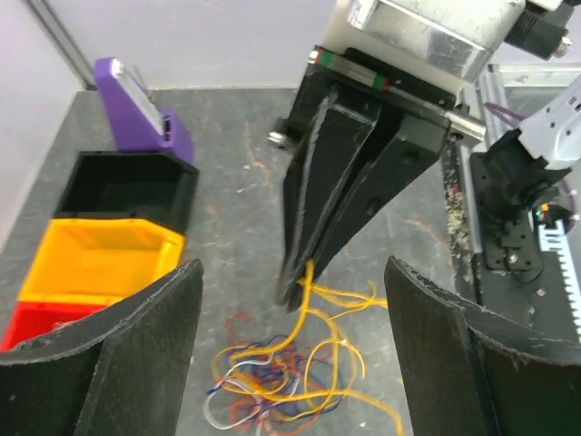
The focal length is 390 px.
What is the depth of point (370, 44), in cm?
11.0
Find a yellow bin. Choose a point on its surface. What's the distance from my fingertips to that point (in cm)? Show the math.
Where the fingertips would meet: pixel (292, 270), depth ≈ 14.9 cm
Yellow bin: pixel (103, 258), depth ≈ 60.1 cm
Forward = object depth - fingertip depth = 60.1 - 14.9 = 45.2 cm
Right of the fingertips ≈ -29.8 cm
Down from the fingertips ≈ 4.2 cm
Total distance = √(forward² + right² + down²) = √(45.2² + (-29.8)² + 4.2²) = 54.3 cm
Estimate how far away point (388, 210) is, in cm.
60.4
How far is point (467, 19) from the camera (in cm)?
10.1
